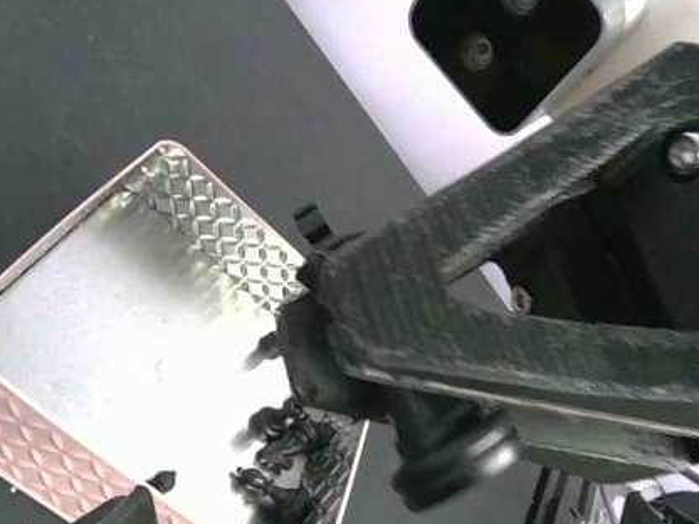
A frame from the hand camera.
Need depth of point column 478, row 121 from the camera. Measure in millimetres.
676 millimetres
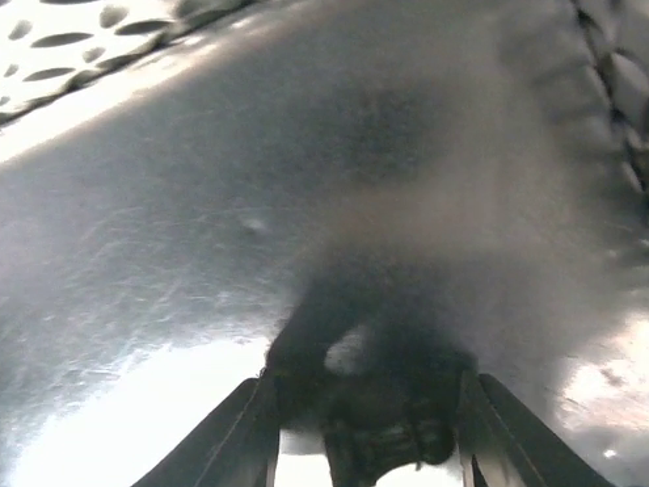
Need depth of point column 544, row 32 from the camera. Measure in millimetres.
84 millimetres
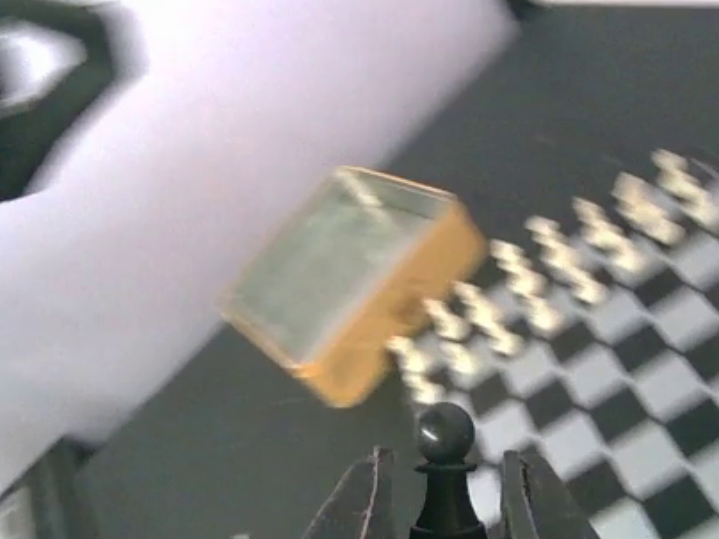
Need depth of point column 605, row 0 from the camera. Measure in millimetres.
743 millimetres
